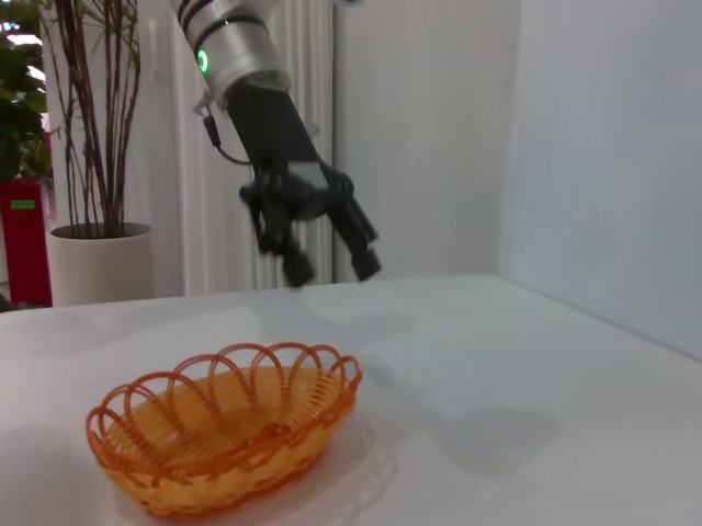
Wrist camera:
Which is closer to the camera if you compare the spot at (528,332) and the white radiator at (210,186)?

spot at (528,332)

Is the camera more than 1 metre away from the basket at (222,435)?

No.

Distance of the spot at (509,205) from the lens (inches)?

31.5

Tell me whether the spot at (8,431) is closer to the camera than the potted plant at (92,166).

Yes.

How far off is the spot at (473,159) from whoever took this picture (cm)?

117.4

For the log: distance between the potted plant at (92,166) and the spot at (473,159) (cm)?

128.1

